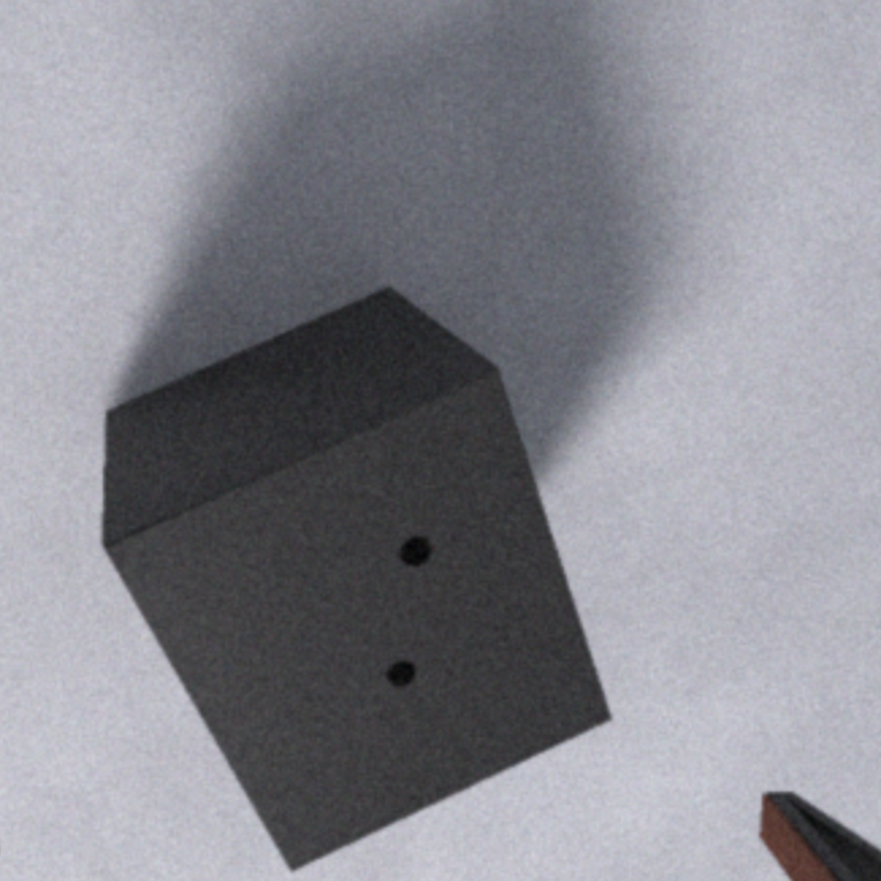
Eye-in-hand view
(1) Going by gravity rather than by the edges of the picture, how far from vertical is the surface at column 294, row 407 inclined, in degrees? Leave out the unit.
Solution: 0
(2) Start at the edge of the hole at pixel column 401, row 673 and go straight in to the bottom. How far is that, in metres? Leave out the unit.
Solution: 0.004
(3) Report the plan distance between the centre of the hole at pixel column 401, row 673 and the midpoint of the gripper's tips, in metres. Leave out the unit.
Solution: 0.011
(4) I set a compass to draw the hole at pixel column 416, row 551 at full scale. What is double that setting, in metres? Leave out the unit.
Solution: 0.005
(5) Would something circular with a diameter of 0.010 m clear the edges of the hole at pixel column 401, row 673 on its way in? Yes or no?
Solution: no
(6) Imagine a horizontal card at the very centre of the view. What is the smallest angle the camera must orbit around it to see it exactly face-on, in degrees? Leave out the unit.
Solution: 26
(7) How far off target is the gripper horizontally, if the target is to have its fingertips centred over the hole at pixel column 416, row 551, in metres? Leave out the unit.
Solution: 0.026
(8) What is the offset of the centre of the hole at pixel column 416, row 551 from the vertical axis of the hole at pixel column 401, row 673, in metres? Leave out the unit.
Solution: 0.020
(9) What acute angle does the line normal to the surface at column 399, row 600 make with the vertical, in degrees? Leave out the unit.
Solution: 0
